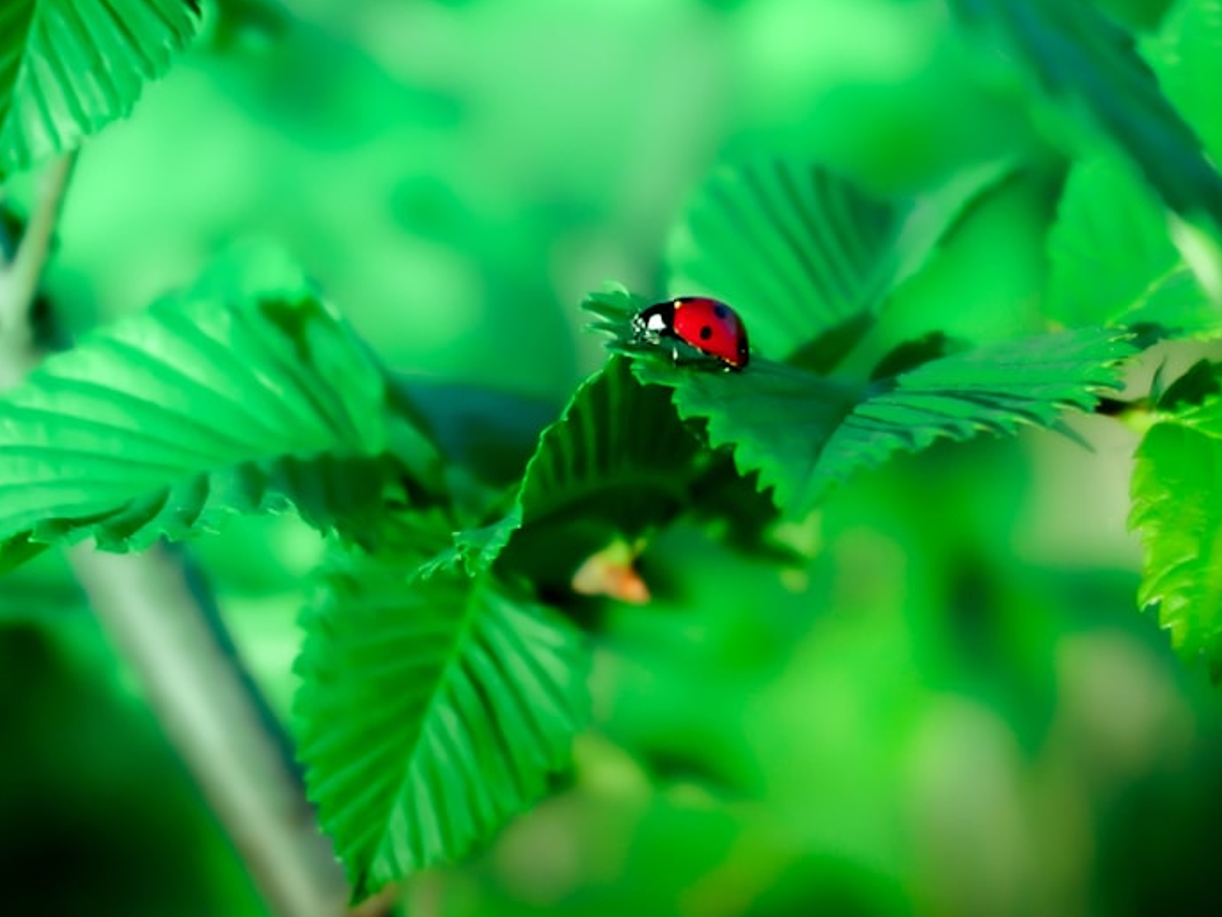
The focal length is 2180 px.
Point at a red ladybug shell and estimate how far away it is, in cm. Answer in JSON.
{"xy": [699, 329], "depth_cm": 14.3}
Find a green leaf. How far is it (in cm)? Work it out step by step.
Position in the image: (868, 414)
Edge pixels: (639, 376), (1112, 387)
Apparent size = √((1112 − 639)² + (387 − 376)²) = 473 px
True size ≈ 2.8 cm
Distance from the camera = focal length × true size / apparent size = 2180 × 2.8 / 473 = 12.9 cm
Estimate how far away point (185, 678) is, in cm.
17.2
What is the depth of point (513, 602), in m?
0.153
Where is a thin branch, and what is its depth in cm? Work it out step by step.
Position in the image: (36, 240)
Edge pixels: (11, 327), (68, 151)
Apparent size = √((68 − 11)² + (327 − 151)²) = 185 px
True size ≈ 1.3 cm
Distance from the camera = focal length × true size / apparent size = 2180 × 1.3 / 185 = 15.3 cm
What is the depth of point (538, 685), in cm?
15.0
